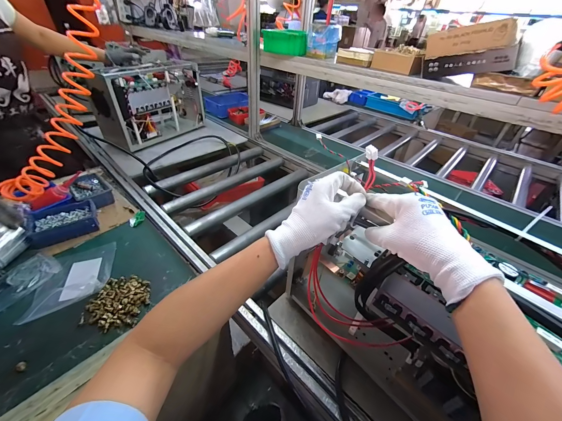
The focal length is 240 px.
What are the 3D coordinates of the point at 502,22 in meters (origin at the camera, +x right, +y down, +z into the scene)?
(0.507, -0.432, 0.554)

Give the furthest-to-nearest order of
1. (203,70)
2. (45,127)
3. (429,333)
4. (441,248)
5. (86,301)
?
1. (203,70)
2. (45,127)
3. (86,301)
4. (429,333)
5. (441,248)

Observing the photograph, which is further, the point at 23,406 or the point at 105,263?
the point at 105,263

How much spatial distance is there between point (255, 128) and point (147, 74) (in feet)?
1.727

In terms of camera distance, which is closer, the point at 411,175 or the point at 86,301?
the point at 86,301

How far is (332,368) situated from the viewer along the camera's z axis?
18.14 inches

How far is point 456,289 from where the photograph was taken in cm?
21.7

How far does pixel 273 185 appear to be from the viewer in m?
0.946

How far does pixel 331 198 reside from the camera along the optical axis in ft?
1.006

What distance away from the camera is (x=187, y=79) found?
50.47 inches

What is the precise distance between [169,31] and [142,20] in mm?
290

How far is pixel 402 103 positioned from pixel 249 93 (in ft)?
3.757

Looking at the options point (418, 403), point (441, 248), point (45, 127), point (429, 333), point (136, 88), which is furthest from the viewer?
point (136, 88)

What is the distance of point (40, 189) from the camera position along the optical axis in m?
0.685

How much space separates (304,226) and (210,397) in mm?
774

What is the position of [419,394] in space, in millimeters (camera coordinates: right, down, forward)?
(234, 310, 406)

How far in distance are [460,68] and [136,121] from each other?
1206 millimetres

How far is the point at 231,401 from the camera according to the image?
856mm

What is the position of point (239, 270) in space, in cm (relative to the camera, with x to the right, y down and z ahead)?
(-4.9, 7.2, 28.8)

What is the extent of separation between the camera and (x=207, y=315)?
0.279 meters

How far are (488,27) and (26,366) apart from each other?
3.866ft

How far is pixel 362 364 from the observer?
0.457 m

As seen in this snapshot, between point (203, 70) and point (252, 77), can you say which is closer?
point (252, 77)
